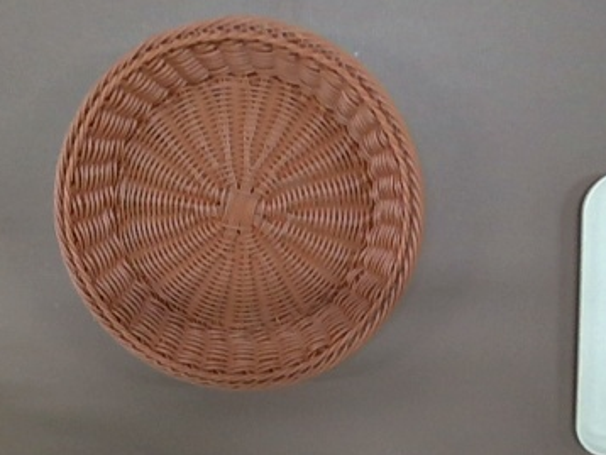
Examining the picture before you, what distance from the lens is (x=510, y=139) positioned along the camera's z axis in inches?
22.49

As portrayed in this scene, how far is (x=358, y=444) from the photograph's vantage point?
0.61 metres

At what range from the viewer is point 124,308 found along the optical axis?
1.816 feet

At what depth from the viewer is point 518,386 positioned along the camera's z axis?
59.8 cm

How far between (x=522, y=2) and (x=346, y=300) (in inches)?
11.07

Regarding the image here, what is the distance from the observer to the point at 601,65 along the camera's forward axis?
1.850 ft

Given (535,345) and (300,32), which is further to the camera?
(535,345)

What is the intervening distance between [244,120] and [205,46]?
70mm

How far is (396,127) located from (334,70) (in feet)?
0.21

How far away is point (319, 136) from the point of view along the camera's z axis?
557 millimetres

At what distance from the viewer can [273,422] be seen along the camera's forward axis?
0.60m

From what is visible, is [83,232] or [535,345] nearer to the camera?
[83,232]

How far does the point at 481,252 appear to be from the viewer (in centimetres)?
58.3

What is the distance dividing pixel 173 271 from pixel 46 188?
0.13 m

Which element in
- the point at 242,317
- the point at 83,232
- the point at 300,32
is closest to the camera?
the point at 300,32

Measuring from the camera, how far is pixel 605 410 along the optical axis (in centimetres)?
60.1

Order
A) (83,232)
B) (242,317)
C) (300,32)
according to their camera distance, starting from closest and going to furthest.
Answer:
(300,32) < (83,232) < (242,317)

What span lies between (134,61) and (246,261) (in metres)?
0.18

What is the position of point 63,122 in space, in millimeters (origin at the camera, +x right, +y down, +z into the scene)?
(-204, -88, 569)

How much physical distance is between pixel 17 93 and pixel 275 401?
13.83 inches

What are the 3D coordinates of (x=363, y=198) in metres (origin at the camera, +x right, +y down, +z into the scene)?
(0.050, -0.023, 0.561)

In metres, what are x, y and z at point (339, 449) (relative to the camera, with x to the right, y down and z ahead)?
(0.035, 0.211, 0.606)

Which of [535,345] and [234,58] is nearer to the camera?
[234,58]
